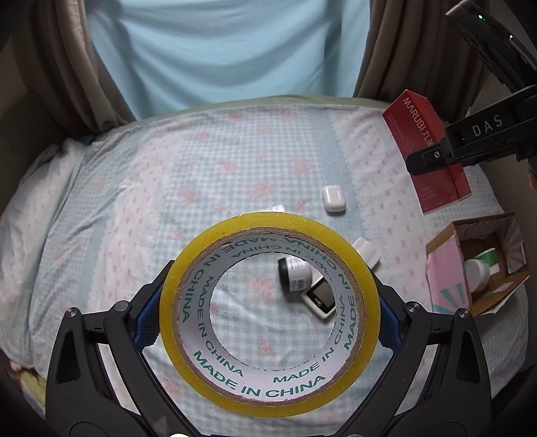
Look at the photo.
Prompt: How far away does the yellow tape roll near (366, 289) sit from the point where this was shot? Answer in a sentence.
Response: The depth of the yellow tape roll near (366, 289) is 7.3 cm.

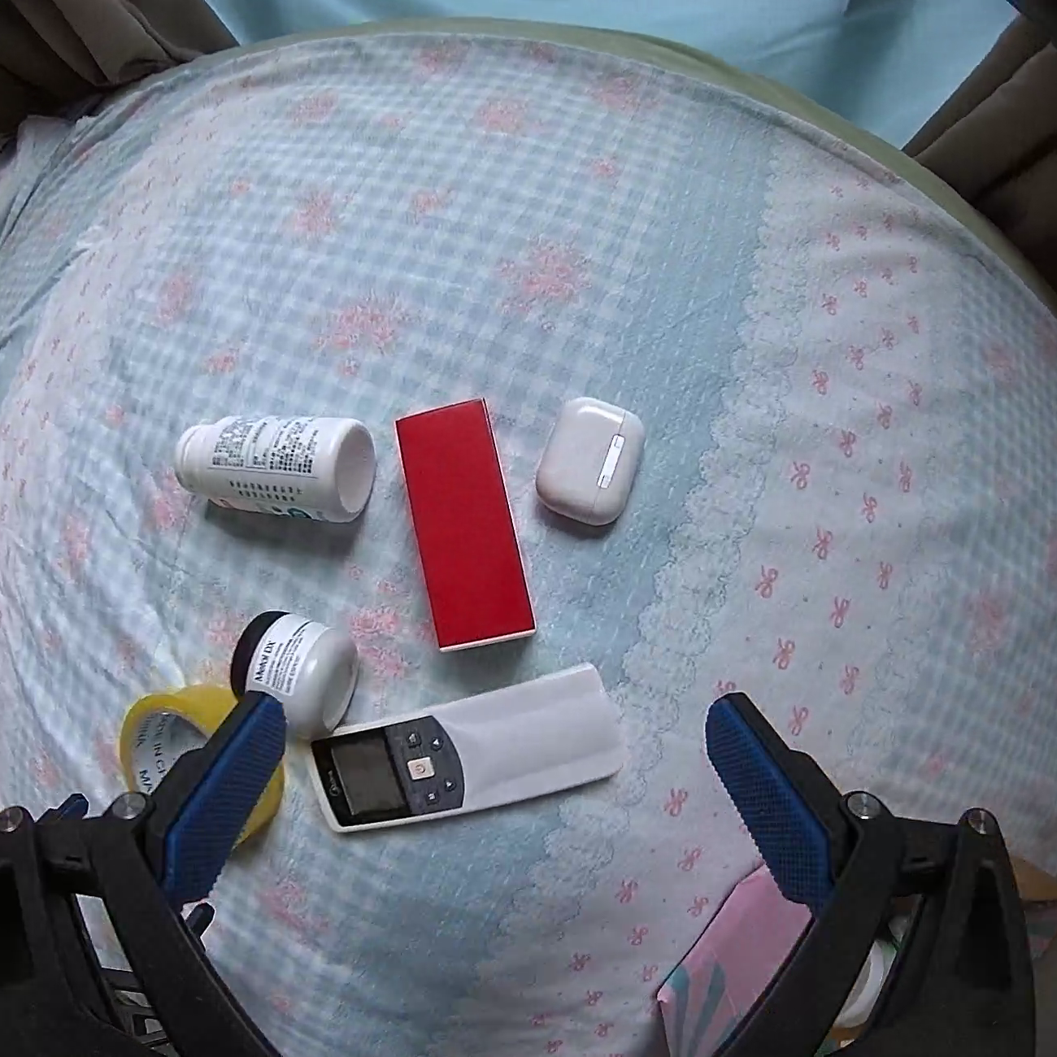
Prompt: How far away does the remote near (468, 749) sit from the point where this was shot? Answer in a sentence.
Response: The depth of the remote near (468, 749) is 22.3 cm.

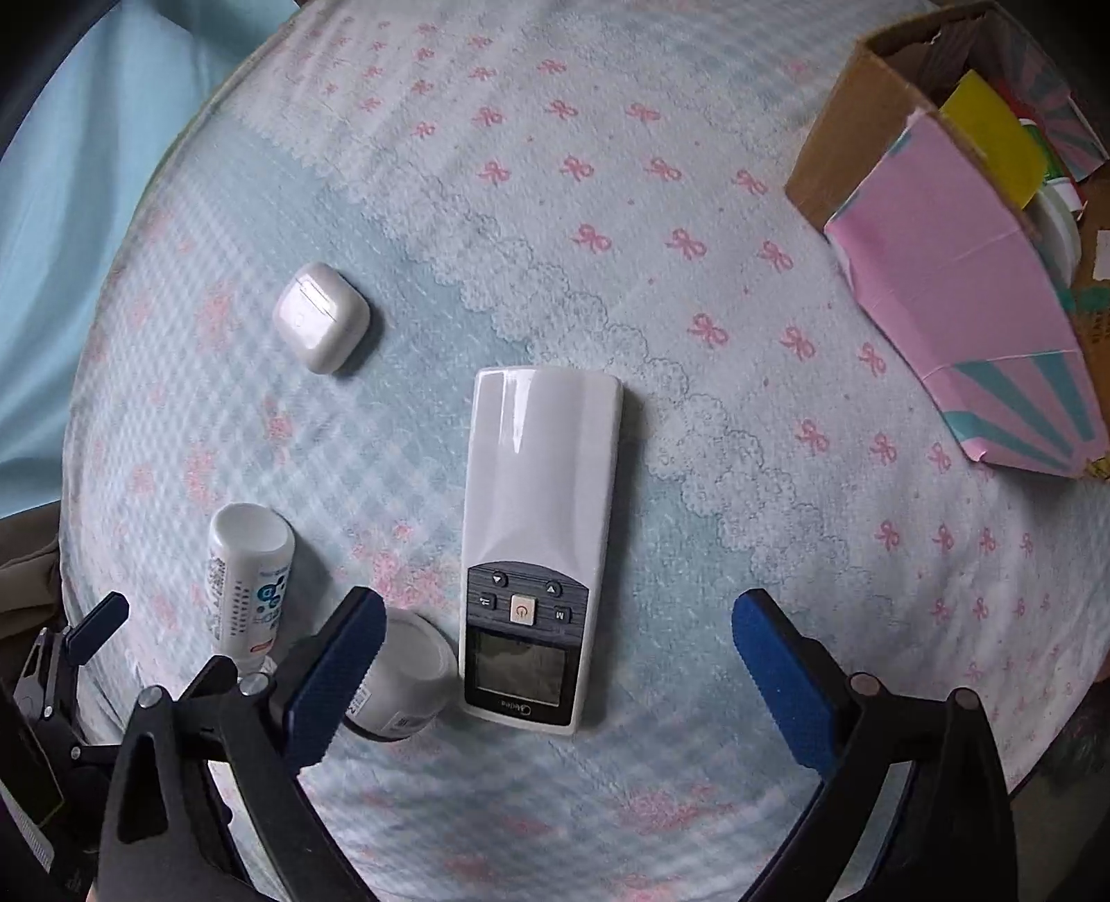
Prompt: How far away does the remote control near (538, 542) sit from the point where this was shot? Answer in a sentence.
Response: The depth of the remote control near (538, 542) is 15.9 cm.

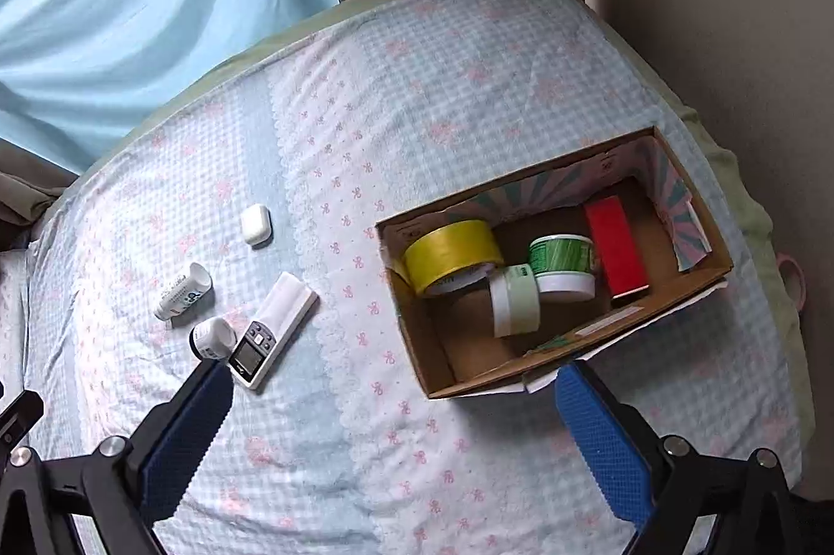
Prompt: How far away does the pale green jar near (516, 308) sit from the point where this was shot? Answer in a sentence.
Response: The depth of the pale green jar near (516, 308) is 34.0 cm.

